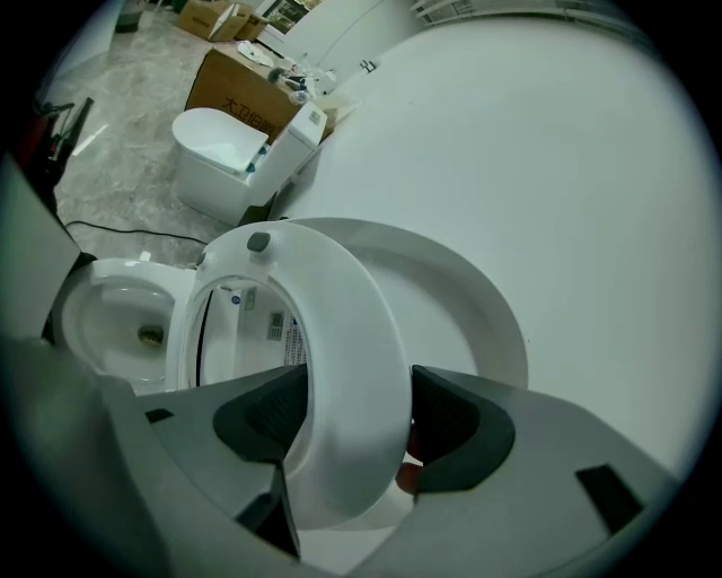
Of the point at (243, 206) and the white toilet seat at (339, 326), the lower depth value goes to the white toilet seat at (339, 326).
Of the point at (260, 291) and the point at (470, 263), the lower depth value goes to the point at (470, 263).
Of the point at (373, 346) and the point at (214, 243), the lower depth value goes to the point at (373, 346).
Of the point at (283, 166) and the point at (452, 182), the lower depth value goes to the point at (452, 182).
Taking depth into account, the white toilet seat at (339, 326) and the point at (243, 206) are 93.6 cm apart.
